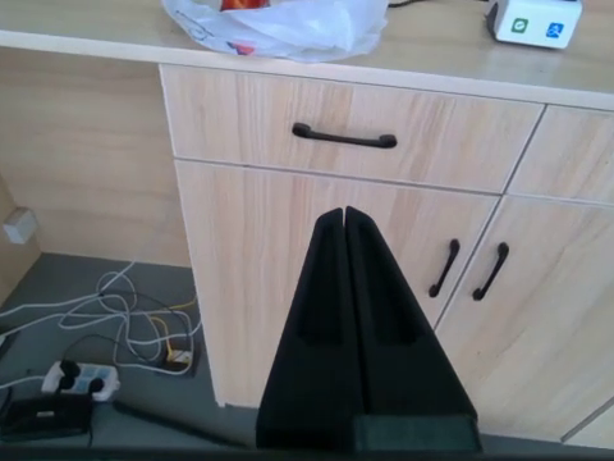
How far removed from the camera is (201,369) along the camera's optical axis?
1.182 meters

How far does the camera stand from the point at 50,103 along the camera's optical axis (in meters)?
1.053

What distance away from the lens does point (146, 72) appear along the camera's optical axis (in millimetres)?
978

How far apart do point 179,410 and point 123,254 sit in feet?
1.852

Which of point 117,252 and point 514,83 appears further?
point 117,252

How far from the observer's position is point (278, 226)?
627mm

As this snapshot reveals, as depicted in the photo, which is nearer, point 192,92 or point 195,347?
point 192,92

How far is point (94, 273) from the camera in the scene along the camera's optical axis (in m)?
1.378

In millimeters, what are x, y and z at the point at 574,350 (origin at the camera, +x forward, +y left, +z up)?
(774, -495, -222)

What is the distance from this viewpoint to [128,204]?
1.255 m

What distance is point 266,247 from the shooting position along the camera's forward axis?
2.163 feet

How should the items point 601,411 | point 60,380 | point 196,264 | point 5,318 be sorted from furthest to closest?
point 5,318, point 60,380, point 601,411, point 196,264

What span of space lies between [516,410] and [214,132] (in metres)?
0.894

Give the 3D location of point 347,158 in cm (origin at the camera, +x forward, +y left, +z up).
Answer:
(53.8, -5.0, 9.0)

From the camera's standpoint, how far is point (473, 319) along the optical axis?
2.413 feet

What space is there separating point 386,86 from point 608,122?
253 millimetres

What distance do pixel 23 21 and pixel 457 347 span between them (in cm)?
81.8

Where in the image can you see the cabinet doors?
(288, 282)
